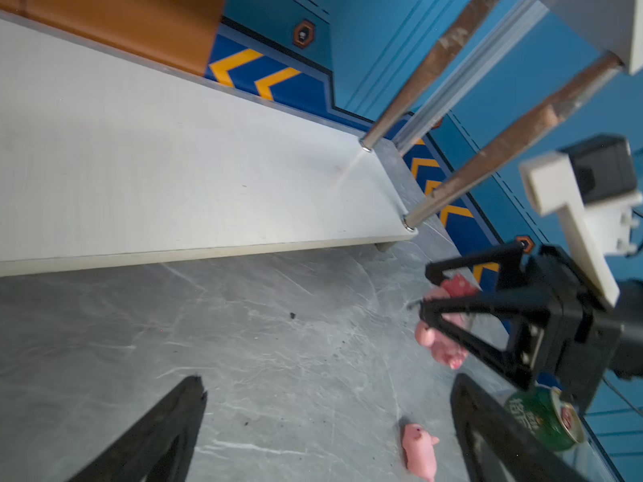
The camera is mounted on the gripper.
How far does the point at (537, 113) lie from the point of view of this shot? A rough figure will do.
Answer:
29 cm
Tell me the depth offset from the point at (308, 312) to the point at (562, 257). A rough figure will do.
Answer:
-12 cm
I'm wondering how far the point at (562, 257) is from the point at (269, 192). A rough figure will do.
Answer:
26 cm
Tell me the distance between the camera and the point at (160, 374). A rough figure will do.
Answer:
21 cm
